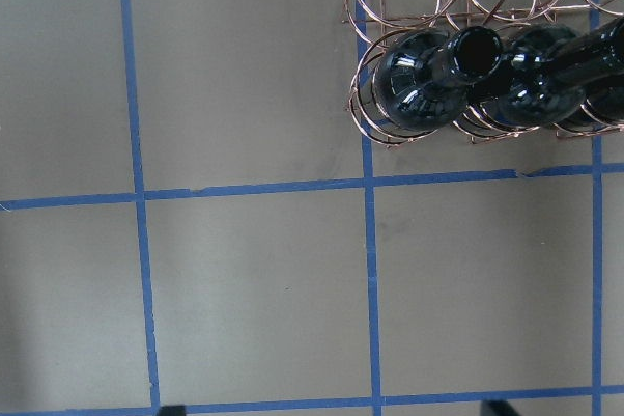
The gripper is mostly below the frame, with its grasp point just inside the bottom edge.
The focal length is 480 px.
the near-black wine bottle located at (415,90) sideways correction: Right 69 mm.
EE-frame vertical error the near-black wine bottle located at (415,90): Up 136 mm.
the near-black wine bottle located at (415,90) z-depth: 327 mm.
